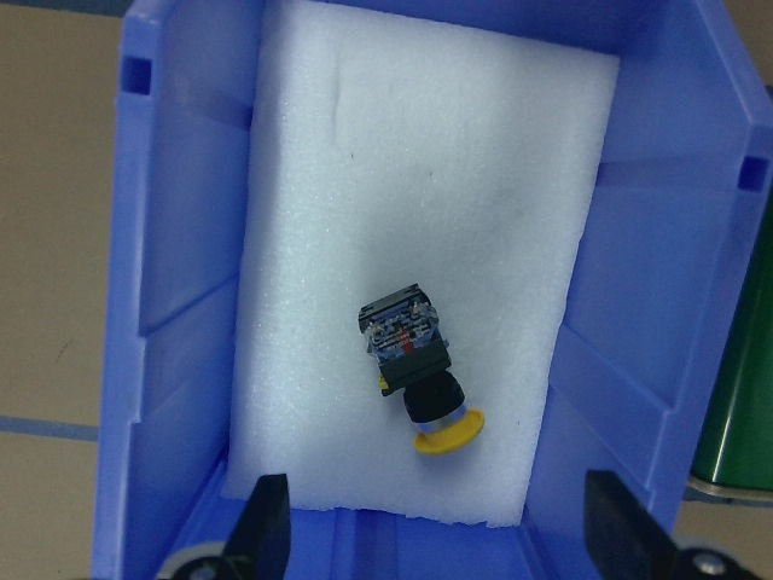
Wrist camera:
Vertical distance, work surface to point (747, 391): 7.1cm
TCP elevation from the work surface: 16.8cm
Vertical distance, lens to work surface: 31.4cm
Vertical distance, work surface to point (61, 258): 0.0cm
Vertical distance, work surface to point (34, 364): 0.0cm
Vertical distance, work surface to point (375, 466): 3.1cm
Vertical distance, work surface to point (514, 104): 3.1cm
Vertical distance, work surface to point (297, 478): 3.2cm
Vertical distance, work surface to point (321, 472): 3.1cm
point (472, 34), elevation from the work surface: 2.9cm
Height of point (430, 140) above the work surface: 3.1cm
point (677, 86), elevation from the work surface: 9.2cm
